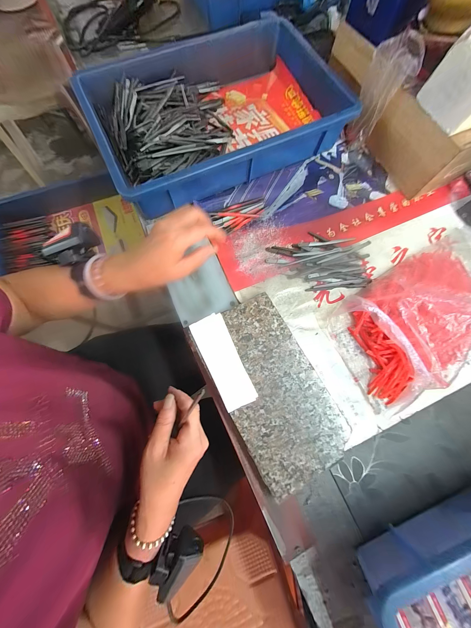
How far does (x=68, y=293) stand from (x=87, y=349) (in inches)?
6.37

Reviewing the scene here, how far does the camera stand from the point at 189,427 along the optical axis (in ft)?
0.779

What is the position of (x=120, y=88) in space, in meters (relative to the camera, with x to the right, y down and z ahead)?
(-0.210, -0.414, 0.386)

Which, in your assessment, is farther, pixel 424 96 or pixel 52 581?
pixel 424 96

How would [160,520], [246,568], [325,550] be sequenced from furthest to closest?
[246,568]
[325,550]
[160,520]

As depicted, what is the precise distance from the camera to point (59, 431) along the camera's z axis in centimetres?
26.0

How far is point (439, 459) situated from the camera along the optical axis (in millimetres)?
297

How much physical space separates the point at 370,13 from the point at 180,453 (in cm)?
70.9

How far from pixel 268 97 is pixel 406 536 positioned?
0.783 metres

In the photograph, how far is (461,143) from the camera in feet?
1.019

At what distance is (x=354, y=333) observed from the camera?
33.4 cm

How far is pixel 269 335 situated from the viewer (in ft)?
1.014

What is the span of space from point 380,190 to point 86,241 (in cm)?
51.3

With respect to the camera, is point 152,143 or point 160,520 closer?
point 160,520

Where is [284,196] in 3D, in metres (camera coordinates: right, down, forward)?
(0.092, -0.221, 0.397)

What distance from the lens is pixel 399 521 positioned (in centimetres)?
26.9

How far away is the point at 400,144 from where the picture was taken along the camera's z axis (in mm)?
384

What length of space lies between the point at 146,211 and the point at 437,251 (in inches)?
20.15

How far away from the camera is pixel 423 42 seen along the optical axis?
297 millimetres

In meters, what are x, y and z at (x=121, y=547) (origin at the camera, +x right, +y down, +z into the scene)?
(-0.137, 0.281, 0.253)

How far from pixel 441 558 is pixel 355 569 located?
10.7 centimetres

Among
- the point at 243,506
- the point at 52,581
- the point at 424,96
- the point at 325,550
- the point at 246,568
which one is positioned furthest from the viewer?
the point at 243,506

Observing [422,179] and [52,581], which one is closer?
[52,581]
